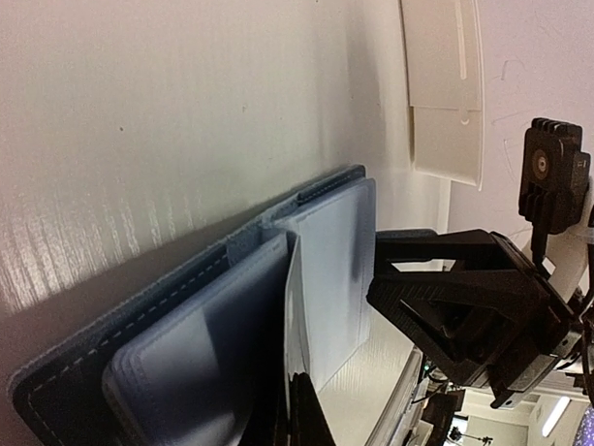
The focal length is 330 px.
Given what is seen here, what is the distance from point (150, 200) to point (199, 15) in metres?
0.048

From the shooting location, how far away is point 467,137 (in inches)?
9.26

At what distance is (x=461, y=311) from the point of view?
15.7 centimetres

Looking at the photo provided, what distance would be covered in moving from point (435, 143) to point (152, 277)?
25.0 cm

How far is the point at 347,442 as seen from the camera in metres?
0.246

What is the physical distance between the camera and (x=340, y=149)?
14.7 centimetres

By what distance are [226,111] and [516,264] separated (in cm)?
16.3

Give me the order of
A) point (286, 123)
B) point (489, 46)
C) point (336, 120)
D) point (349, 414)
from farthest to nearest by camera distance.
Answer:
1. point (489, 46)
2. point (349, 414)
3. point (336, 120)
4. point (286, 123)

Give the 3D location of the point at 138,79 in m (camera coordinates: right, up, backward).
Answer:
(-0.033, 0.030, -0.060)

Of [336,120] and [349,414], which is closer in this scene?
[336,120]

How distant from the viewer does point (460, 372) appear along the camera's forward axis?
0.478 feet

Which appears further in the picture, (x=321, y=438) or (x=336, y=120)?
(x=336, y=120)

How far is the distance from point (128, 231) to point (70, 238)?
0.044 feet

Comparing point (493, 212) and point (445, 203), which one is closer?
point (445, 203)

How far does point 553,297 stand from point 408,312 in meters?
0.078

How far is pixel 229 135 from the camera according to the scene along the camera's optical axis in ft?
0.282

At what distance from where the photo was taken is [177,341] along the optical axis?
62 millimetres

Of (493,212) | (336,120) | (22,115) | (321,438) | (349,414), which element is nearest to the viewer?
(22,115)

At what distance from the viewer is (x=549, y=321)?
123mm

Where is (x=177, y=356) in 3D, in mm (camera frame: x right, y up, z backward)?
(-24, -28, -62)

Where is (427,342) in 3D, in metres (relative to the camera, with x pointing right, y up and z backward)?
(0.066, -0.060, -0.151)

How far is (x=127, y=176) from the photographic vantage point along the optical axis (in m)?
0.062

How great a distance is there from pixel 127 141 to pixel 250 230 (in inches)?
1.78
